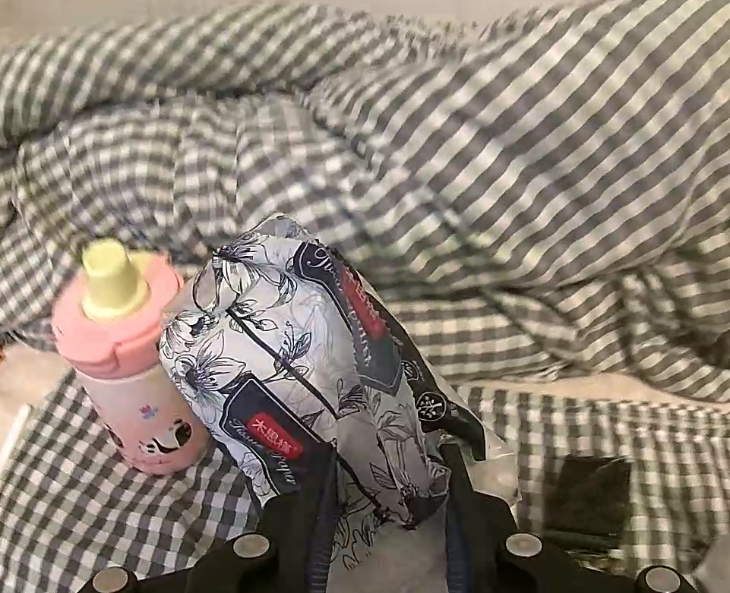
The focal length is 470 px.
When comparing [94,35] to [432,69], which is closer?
[432,69]

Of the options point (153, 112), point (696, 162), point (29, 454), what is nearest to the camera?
point (696, 162)

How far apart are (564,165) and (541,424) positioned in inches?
7.16

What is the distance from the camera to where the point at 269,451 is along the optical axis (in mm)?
126

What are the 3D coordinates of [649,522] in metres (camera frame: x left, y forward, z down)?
(-0.189, 0.241, 0.145)

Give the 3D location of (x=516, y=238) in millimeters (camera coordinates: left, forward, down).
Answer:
(-96, 285, -38)

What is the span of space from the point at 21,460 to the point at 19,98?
0.287 m

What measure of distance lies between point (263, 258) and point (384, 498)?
0.255 ft

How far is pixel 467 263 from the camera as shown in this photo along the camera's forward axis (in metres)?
0.297

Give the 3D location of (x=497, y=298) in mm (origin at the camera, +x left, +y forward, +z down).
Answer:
(-95, 328, 1)

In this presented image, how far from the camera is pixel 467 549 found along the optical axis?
74 mm

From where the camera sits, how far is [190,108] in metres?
0.339

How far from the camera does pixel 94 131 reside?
320 millimetres

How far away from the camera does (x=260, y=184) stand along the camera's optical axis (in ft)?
0.966

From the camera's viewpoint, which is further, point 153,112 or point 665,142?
point 153,112

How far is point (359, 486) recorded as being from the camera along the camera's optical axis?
11.5 cm

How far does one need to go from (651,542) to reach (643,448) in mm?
77

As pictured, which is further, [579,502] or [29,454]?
[29,454]

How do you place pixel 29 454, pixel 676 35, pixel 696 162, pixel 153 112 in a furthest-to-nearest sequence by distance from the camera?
pixel 153 112, pixel 29 454, pixel 696 162, pixel 676 35

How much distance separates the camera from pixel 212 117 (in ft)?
1.102

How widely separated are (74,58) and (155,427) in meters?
0.291

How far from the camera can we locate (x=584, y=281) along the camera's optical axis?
32.4cm

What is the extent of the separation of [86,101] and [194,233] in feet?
0.523
